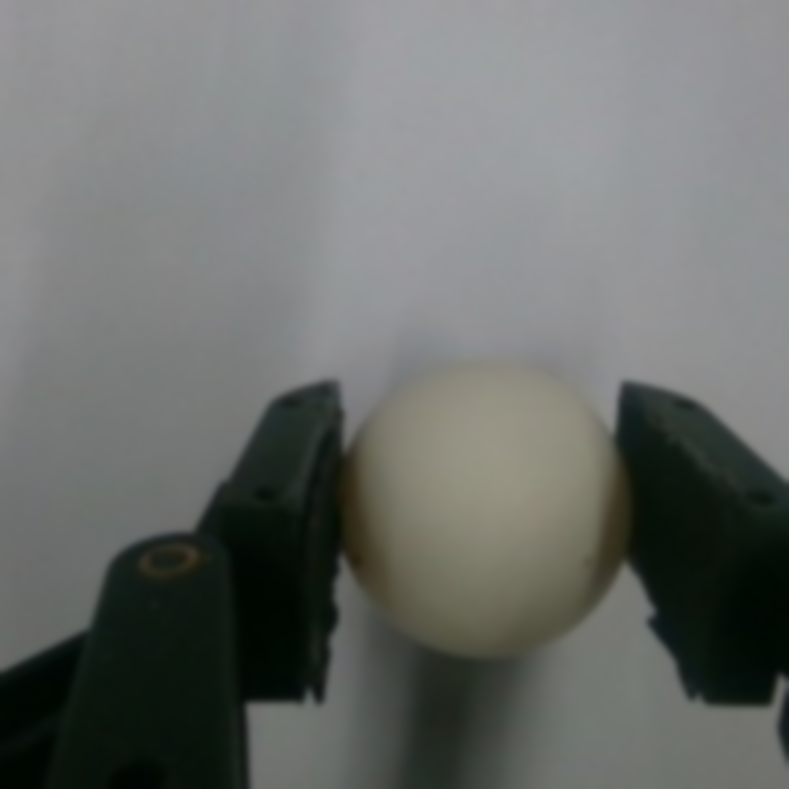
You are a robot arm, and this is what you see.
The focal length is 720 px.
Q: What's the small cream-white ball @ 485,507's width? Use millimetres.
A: Approximately 34mm
